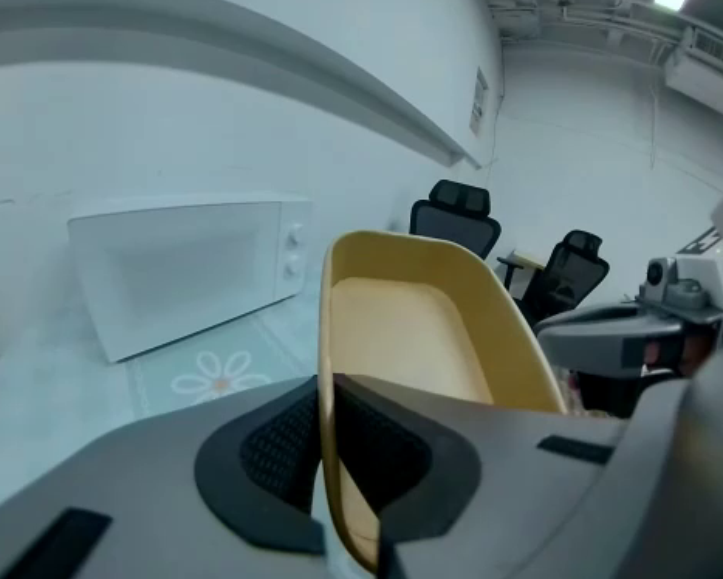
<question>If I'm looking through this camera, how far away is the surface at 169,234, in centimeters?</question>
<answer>26.3 cm</answer>
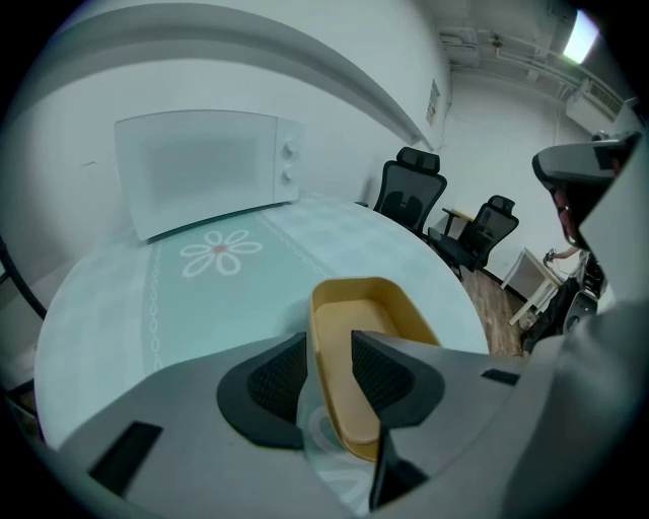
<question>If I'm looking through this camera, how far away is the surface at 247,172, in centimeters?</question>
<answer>32.3 cm</answer>
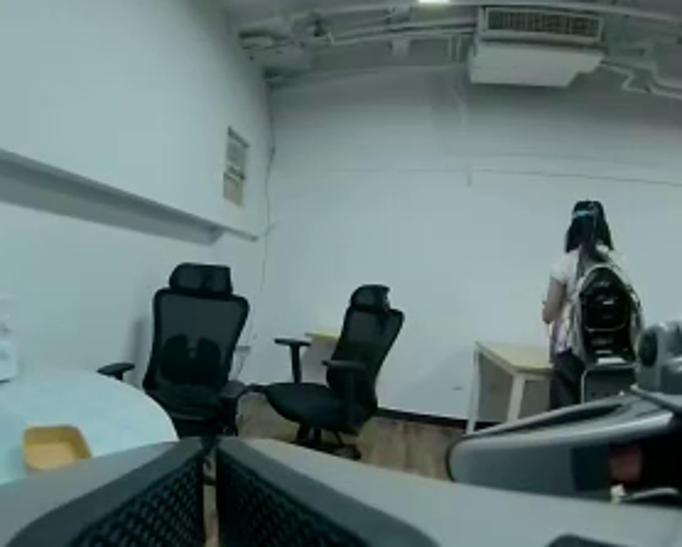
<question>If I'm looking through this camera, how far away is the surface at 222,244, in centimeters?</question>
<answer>277.8 cm</answer>
